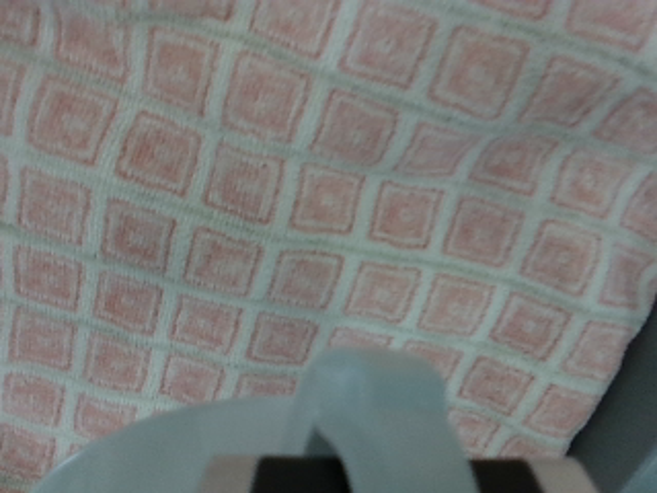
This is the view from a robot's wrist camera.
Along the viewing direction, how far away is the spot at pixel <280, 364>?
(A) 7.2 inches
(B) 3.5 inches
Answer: A
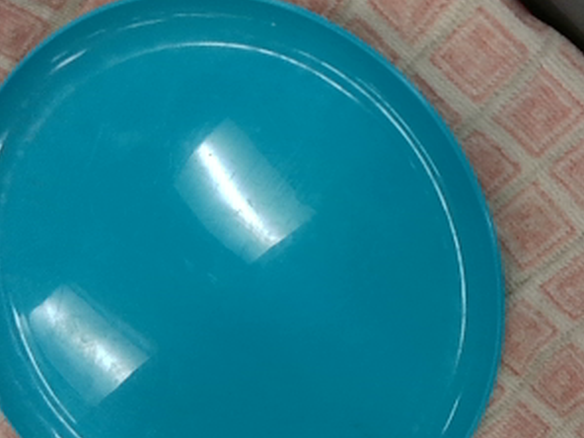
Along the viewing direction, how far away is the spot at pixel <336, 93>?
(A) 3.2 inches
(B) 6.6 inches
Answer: B
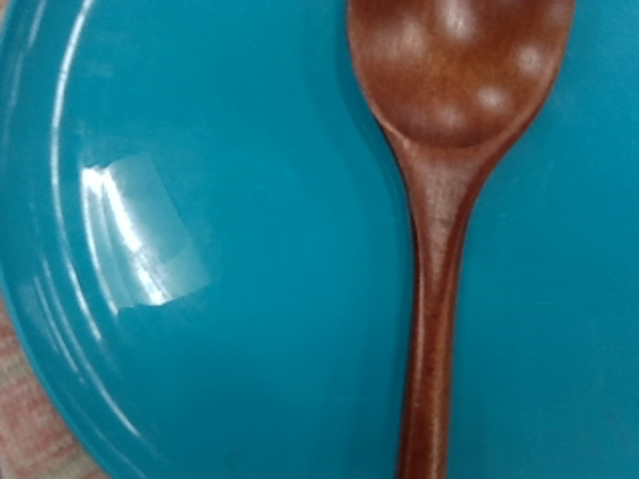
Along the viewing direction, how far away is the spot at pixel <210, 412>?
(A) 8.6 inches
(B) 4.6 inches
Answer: B
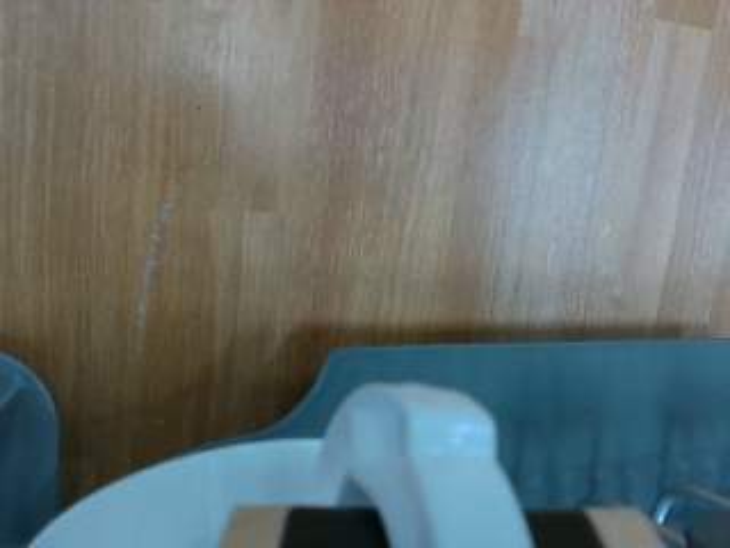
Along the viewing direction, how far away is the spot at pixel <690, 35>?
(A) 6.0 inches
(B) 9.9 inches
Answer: B
